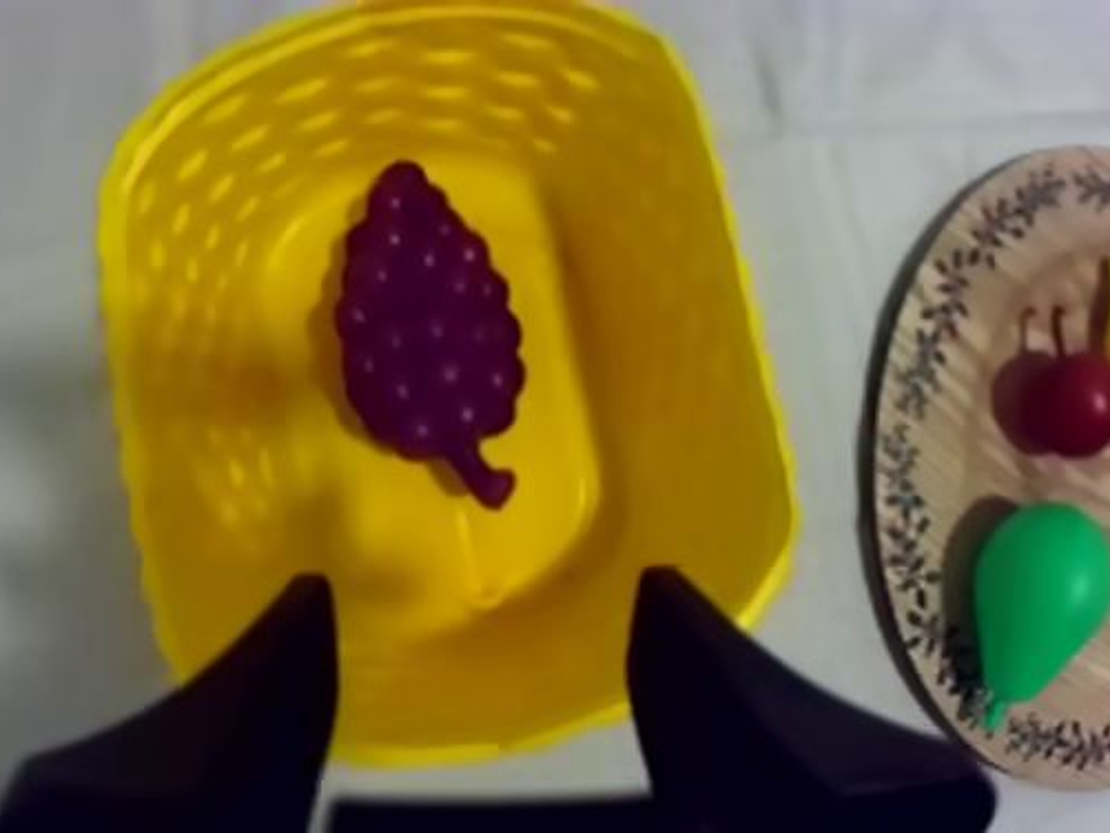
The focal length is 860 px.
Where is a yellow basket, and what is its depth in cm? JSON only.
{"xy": [721, 444], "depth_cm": 26.8}
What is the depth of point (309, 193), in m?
0.348
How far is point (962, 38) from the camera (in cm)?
35.2
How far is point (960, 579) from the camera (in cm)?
33.1
